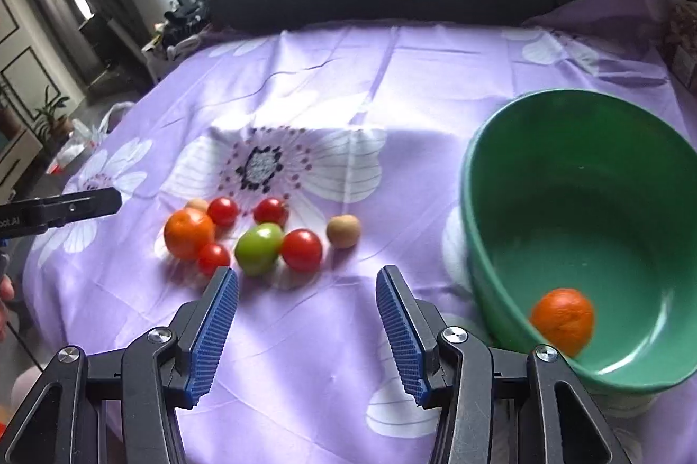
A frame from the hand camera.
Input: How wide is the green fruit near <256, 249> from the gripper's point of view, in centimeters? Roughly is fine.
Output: 3 cm
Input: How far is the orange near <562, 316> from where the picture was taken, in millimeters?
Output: It's 122 mm away.
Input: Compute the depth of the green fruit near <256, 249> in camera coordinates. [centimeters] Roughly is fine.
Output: Its depth is about 23 cm.
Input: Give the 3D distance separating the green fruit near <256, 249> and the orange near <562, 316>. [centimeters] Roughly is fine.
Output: About 20 cm, straight-line.
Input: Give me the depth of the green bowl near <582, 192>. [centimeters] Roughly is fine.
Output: That's 19 cm.
